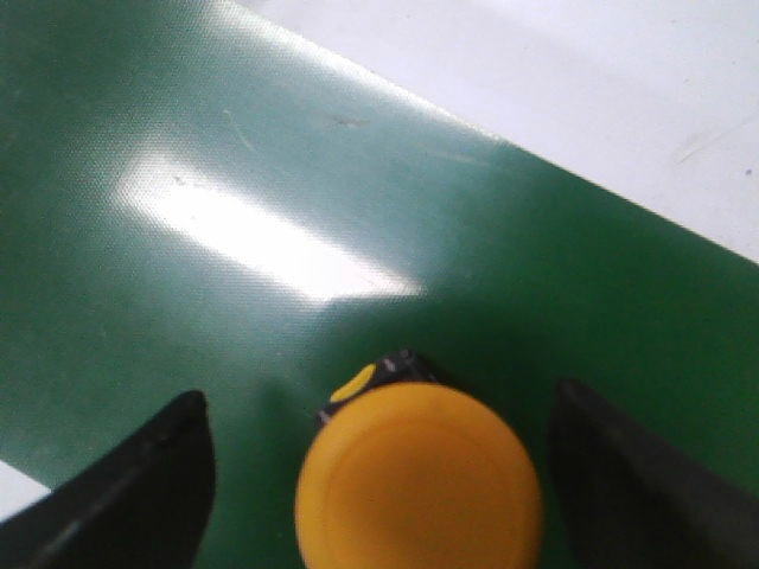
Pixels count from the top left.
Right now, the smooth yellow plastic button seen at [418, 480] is 2.0 cm from the gripper tips.
